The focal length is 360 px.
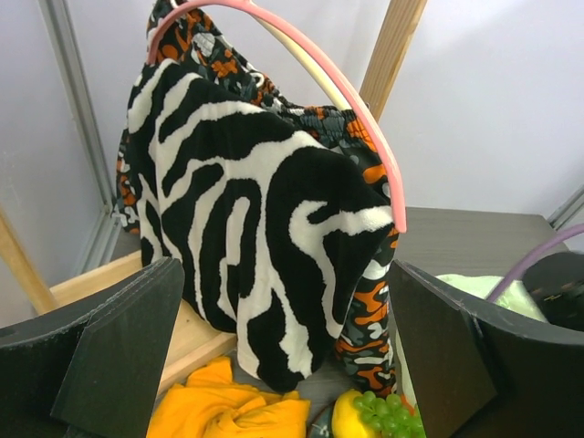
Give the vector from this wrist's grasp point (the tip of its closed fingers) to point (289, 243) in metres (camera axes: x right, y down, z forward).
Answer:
(0.000, 0.003, 0.199)

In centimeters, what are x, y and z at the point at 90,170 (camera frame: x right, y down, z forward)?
(-41.5, -10.4, 73.0)

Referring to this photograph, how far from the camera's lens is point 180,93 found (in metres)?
0.42

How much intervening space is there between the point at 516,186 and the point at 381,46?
0.63 m

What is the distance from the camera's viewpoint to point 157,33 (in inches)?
17.00

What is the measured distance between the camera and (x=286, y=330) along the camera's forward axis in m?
0.42

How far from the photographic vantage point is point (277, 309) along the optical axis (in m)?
0.41

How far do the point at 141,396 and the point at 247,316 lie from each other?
0.35 m

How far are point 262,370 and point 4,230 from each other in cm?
34.3

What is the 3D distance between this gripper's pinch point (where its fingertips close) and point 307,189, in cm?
17.4

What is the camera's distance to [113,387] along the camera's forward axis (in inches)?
3.58

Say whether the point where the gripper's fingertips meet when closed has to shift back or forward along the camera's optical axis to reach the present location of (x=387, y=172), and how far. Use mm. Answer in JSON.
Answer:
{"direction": "forward", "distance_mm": 114}

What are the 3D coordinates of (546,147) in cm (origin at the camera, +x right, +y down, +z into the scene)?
(59.7, -17.4, 83.6)

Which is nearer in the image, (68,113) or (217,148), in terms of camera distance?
(217,148)

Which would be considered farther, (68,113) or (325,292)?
(68,113)

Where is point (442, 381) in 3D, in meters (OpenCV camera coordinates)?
(0.041, 0.044, 0.098)

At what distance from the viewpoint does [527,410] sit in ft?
0.22

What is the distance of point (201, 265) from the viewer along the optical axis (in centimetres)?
55.1

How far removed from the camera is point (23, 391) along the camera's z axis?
6.1cm

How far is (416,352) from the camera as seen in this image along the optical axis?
0.383 feet

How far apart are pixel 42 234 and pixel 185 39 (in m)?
0.38

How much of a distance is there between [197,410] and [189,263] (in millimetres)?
213

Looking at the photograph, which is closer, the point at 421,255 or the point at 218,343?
the point at 218,343

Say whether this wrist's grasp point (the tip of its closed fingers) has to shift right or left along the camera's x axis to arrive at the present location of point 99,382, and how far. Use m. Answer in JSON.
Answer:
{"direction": "left", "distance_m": 0.043}

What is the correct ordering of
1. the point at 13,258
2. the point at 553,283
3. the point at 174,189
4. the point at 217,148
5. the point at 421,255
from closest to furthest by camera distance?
the point at 553,283 < the point at 13,258 < the point at 217,148 < the point at 174,189 < the point at 421,255

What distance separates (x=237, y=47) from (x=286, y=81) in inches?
4.15

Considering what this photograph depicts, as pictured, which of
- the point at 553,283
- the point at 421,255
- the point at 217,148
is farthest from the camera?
the point at 421,255
